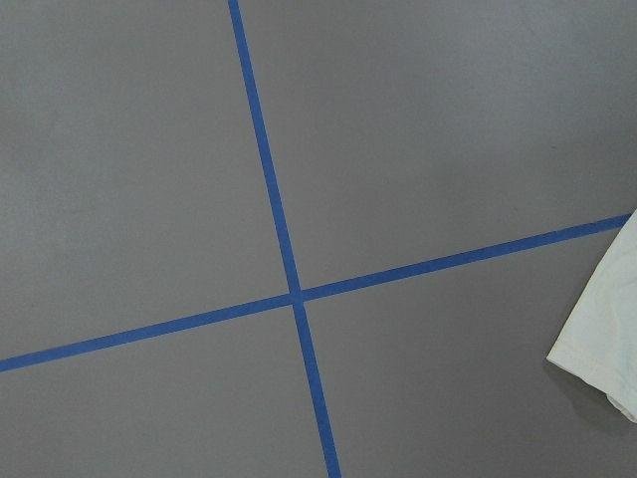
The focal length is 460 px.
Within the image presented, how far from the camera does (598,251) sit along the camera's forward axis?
39.8cm

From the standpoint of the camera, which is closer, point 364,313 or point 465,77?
point 364,313

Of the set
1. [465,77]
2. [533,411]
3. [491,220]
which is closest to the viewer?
[533,411]

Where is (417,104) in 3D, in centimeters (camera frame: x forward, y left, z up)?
(43.9, -9.3, 13.1)

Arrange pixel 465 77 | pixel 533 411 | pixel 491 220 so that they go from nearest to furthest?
pixel 533 411 < pixel 491 220 < pixel 465 77

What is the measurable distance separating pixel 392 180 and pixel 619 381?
244 mm

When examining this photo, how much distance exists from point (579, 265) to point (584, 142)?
11.5cm

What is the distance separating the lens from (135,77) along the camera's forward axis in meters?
0.460

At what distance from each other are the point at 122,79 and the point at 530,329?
0.445m

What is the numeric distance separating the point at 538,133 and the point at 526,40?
100 millimetres

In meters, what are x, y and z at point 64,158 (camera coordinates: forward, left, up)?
(0.442, 0.244, 0.079)

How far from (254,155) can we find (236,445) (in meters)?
0.253

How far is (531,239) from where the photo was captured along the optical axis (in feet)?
1.323

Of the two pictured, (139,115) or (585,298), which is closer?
(585,298)

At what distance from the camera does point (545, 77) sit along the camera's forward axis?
0.439 metres

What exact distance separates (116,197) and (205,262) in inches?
4.21

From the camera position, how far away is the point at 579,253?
399 millimetres

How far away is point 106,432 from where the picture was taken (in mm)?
381

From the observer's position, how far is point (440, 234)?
408mm

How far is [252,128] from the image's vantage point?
44.1 cm

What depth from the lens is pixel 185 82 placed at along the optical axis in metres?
0.456

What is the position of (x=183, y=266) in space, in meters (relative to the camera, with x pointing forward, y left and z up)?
(0.412, 0.120, -0.022)

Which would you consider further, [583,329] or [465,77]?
[465,77]
